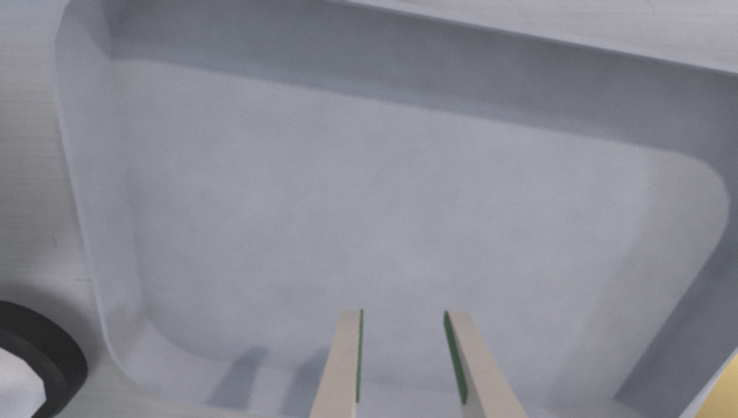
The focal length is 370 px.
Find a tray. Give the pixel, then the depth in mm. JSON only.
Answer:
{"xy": [398, 204], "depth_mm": 180}

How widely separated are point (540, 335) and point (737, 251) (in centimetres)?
10.3

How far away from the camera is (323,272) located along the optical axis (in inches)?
7.86

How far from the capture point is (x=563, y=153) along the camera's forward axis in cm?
16.7

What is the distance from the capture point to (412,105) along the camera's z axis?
160 millimetres

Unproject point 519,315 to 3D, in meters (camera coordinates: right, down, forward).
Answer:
(0.085, 0.060, 0.209)

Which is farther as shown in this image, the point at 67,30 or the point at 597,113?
the point at 597,113

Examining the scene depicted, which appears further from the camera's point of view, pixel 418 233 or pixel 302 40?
pixel 418 233

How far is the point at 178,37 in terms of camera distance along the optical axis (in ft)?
0.493

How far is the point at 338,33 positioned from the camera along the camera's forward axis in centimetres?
14.8

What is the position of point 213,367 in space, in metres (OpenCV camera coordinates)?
(-0.096, 0.098, 0.227)

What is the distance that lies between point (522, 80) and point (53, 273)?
265mm

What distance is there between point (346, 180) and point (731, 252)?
196 mm

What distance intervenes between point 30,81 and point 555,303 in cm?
27.8

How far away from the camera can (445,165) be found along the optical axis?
0.171m

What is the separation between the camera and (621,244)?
7.34 inches

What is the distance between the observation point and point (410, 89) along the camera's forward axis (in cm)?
15.7
